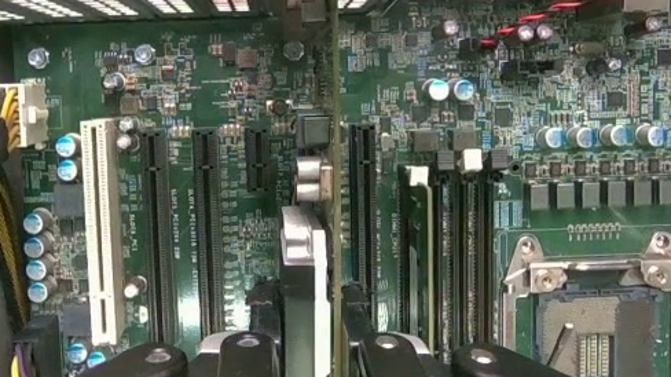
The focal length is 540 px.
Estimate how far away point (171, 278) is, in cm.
21.7
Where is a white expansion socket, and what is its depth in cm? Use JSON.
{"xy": [99, 215], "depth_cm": 20.6}
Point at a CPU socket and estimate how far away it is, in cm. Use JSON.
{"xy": [587, 315], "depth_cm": 22.0}
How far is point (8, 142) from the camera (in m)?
0.18
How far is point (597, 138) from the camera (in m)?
0.22
